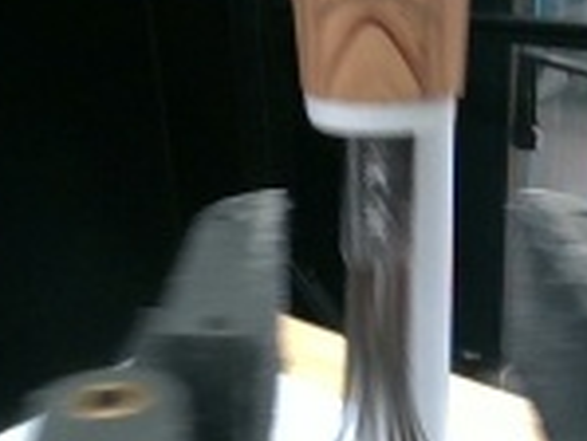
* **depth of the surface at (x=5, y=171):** 123.7 centimeters
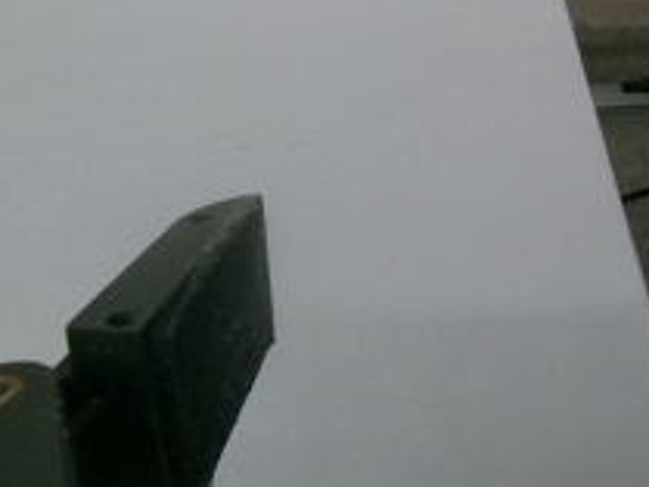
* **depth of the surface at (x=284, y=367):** 17.1 centimeters
